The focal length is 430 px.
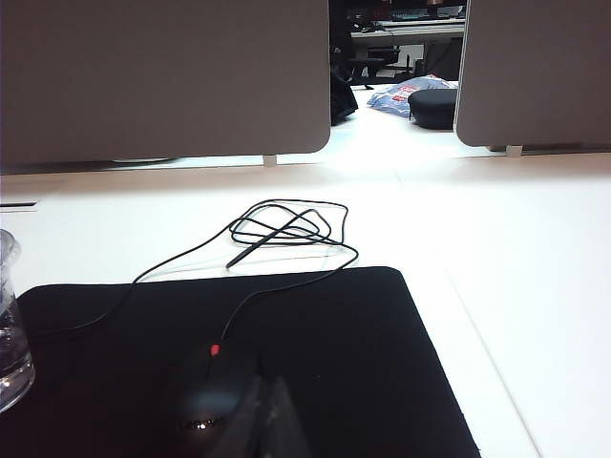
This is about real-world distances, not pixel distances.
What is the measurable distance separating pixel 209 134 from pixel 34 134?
27.8 centimetres

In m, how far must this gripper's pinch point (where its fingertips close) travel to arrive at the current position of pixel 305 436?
0.191

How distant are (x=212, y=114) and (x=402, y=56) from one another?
383.2 centimetres

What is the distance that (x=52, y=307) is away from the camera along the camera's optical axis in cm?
39.0

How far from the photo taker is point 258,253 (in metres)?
0.477

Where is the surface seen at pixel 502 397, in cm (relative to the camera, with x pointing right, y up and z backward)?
(12.9, -11.5, -29.5)

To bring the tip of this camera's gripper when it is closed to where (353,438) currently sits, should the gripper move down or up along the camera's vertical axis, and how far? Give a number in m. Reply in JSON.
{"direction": "down", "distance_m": 0.090}

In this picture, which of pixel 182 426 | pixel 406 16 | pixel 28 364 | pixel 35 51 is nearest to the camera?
pixel 182 426

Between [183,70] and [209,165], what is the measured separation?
0.537 ft

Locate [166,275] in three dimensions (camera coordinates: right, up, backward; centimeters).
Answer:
(-14.6, -4.8, -44.1)

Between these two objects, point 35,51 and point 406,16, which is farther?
point 406,16

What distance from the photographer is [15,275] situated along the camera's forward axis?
45.2cm

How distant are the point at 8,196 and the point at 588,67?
900 millimetres

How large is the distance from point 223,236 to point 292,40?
1.030ft

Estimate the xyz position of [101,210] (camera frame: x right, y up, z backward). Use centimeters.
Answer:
(-28.5, 2.3, -59.3)

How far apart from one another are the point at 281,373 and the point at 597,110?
0.687m

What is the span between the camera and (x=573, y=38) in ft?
2.114

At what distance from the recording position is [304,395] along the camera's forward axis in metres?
0.293

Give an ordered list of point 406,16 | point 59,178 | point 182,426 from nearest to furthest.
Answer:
point 182,426 → point 59,178 → point 406,16

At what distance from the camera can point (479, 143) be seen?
2.395ft

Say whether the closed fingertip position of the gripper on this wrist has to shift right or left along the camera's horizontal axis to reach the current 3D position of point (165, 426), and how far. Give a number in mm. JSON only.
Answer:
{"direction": "left", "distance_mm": 77}

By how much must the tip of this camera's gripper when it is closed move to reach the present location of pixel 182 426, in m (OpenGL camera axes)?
(-0.066, -0.078, -0.158)

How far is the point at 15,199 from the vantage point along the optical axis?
2.092ft

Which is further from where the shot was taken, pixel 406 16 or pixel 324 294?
pixel 406 16

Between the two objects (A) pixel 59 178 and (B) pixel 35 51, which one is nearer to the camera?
(B) pixel 35 51

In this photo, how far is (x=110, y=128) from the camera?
0.695m

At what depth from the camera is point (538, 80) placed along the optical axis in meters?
0.676
